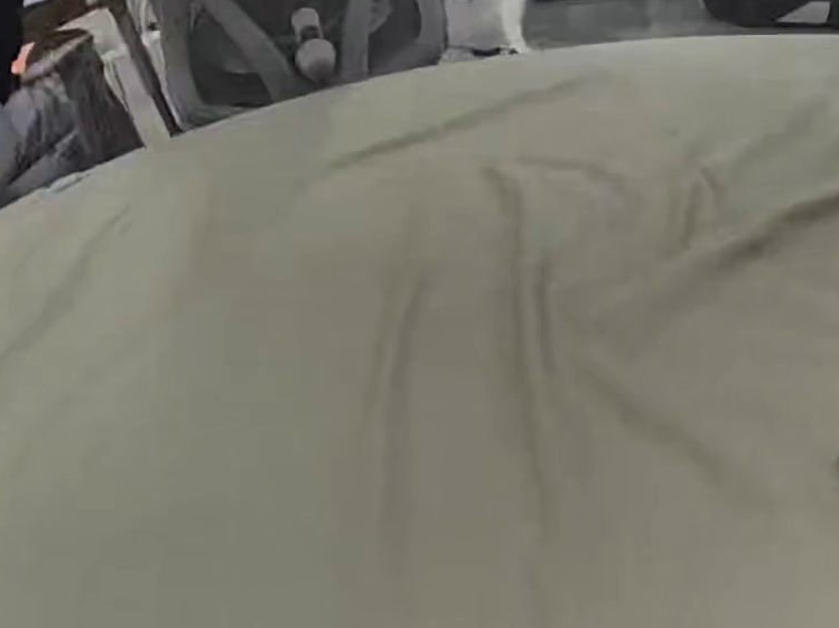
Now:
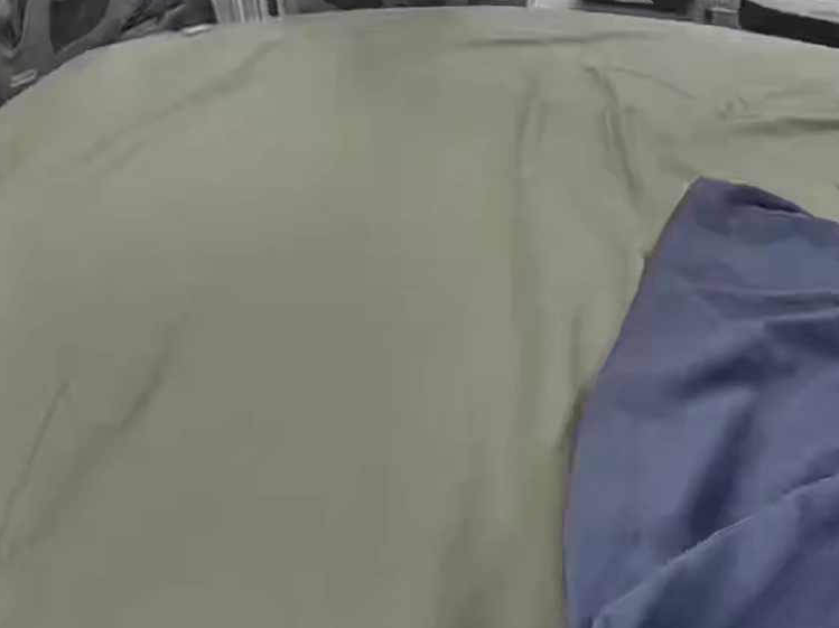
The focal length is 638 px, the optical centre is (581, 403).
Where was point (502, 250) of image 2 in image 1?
out of view
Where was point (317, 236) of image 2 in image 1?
out of view
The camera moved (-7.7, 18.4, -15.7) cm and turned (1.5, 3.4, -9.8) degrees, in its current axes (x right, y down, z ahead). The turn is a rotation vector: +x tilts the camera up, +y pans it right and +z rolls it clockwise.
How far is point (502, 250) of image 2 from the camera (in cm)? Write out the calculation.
In image 1: out of view, so can't triangulate
Depth: about 36.0 cm
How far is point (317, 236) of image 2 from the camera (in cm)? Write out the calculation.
In image 1: out of view, so can't triangulate
Depth: about 35.7 cm
